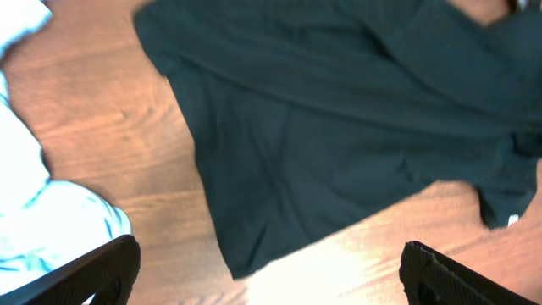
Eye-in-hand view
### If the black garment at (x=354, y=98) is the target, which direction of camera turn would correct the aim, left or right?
Right.

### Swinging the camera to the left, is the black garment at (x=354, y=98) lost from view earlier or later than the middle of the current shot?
Earlier.

